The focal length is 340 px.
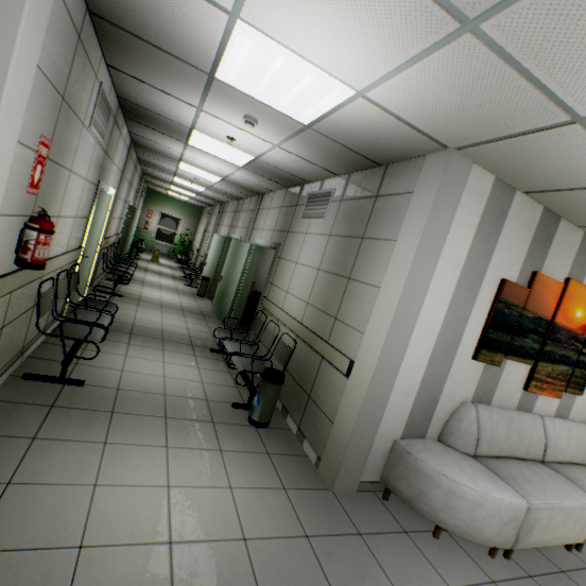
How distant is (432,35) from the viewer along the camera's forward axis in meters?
1.78

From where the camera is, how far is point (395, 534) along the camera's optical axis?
2899 mm

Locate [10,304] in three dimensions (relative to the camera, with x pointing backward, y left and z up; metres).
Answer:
(-2.89, 2.38, -0.09)

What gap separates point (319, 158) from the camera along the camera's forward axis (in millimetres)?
4328

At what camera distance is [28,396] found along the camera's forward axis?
10.4 feet

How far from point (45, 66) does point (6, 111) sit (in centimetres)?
62

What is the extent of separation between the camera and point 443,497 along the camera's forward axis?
2934 mm

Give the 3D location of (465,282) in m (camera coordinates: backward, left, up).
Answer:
(-3.33, -1.71, 0.10)

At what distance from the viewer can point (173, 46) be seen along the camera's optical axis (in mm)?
2765

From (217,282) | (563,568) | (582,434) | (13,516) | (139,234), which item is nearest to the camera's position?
(13,516)

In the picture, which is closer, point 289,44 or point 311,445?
point 289,44

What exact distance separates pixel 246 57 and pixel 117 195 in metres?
5.72

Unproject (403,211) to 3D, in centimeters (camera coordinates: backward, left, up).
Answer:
(-332, -109, 80)

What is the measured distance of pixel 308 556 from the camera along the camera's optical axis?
2396mm

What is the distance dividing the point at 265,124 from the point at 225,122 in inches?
26.1

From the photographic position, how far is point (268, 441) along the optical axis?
12.2 feet

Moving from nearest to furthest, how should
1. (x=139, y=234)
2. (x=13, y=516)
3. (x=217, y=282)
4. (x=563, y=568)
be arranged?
(x=13, y=516) < (x=563, y=568) < (x=217, y=282) < (x=139, y=234)

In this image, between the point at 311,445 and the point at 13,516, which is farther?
the point at 311,445

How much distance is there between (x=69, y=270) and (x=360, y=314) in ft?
13.4

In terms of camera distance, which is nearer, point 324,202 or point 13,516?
point 13,516

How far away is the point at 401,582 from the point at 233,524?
4.18 feet

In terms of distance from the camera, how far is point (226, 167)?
6.61 metres

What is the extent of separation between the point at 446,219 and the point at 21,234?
11.6 feet
